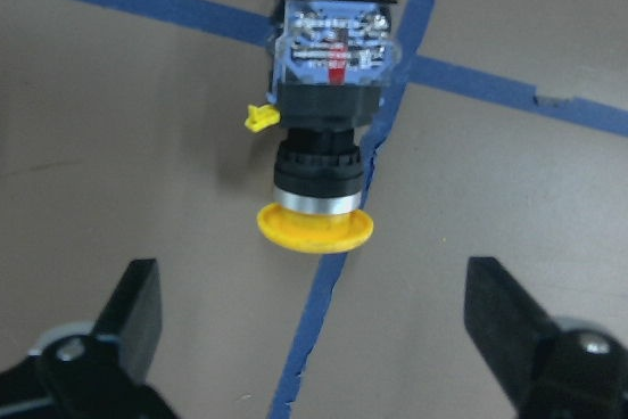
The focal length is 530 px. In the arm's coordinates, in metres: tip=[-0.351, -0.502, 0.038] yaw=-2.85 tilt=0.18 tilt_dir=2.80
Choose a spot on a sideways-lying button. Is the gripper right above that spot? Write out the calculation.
Sideways-lying button: pixel (327, 141)
Going straight down, the gripper lands at: (303, 252)
Offset right in the image ≈ 0.007 m
Offset up in the image ≈ 0.035 m
Image right, in the arm's axes = (cos(yaw), sin(yaw)) = (cos(-2.85), sin(-2.85)) = (-0.958, -0.287)
Image up, in the arm's axes = (-sin(yaw), cos(yaw)) = (0.287, -0.958)
Move = offset right * image right + offset up * image up = 0.007 * (-0.958, -0.287) + 0.035 * (0.287, -0.958) = (0.003, -0.036) m
Target = tip + move = (-0.351, -0.502) + (0.003, -0.036) = (-0.348, -0.538) m
Distance to move = sqrt(0.003^2 + (-0.036)^2) = 0.036 m
Lined up (within 0.02 m)? 0.036 >= 0.02, so no
